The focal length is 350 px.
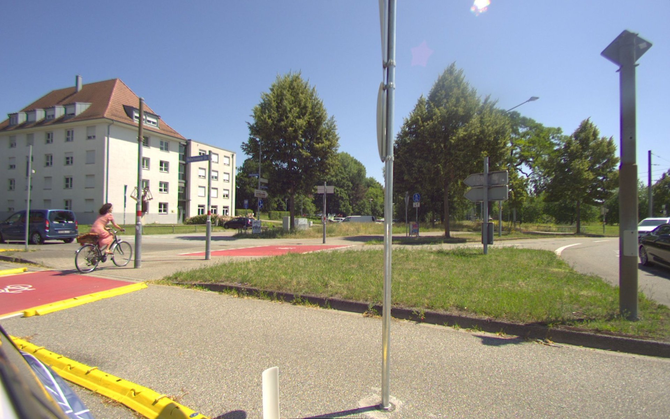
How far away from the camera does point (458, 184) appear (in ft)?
89.0

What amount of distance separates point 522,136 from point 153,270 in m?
46.5

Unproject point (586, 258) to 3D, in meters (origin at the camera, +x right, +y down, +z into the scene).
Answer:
(9.37, 1.78, 12.70)

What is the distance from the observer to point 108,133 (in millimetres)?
39059

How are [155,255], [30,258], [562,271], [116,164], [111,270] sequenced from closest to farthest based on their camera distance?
1. [562,271]
2. [111,270]
3. [30,258]
4. [155,255]
5. [116,164]

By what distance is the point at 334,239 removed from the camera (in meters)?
23.4

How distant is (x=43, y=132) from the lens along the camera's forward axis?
42.9 m

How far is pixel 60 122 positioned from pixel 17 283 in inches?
1733

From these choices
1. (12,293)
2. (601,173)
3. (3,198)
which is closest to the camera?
(12,293)

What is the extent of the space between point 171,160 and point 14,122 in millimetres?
19950

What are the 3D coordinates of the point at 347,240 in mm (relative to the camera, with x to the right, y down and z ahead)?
(1116, 2057, 22739)

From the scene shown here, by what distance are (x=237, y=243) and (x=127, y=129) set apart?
30.1 m

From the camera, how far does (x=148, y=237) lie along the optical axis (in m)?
24.8

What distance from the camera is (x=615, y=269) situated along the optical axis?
10.0 meters

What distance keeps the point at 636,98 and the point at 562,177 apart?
35696 mm

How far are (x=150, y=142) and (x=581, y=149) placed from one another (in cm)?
4854

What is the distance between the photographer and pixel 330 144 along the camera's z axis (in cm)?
2511

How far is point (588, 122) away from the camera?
115 feet

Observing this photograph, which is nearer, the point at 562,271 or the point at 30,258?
the point at 562,271

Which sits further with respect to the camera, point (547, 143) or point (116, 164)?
point (116, 164)

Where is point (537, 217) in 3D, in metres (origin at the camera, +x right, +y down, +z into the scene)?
(47.65, 1.95, 79.70)

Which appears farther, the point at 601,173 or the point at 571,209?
the point at 571,209

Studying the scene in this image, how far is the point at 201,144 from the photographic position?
5277cm
